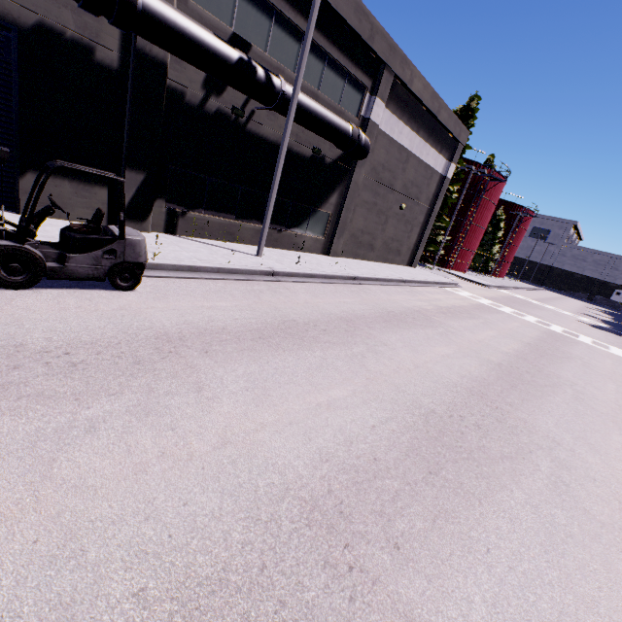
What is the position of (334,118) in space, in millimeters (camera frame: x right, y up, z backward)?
(1016, 8234, -13273)

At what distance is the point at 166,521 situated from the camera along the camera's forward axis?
8.43 ft

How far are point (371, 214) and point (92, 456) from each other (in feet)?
64.8

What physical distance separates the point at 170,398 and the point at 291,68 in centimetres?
1408

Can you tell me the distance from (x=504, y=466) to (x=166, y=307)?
6522mm

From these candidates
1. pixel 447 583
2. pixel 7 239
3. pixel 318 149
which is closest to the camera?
pixel 447 583

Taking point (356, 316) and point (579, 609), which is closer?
point (579, 609)

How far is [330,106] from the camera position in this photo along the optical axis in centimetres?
1459

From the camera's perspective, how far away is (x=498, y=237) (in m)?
48.8

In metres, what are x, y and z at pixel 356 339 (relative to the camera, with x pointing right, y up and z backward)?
(1.12, -0.71, -7.68)

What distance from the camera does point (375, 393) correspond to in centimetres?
549

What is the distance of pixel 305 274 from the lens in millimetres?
12250

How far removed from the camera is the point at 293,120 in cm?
1234

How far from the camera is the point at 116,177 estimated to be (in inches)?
227

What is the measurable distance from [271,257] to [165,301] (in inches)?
283

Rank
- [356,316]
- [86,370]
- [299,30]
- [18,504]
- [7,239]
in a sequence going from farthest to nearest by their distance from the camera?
[299,30] > [356,316] > [7,239] > [86,370] > [18,504]

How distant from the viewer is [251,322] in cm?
690

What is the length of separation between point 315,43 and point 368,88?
396 centimetres

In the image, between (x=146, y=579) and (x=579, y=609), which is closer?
(x=146, y=579)

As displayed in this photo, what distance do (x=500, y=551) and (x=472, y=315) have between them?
13.5m

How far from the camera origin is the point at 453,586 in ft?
8.92

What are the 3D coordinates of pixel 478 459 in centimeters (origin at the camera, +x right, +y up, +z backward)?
(244, -216, -452)
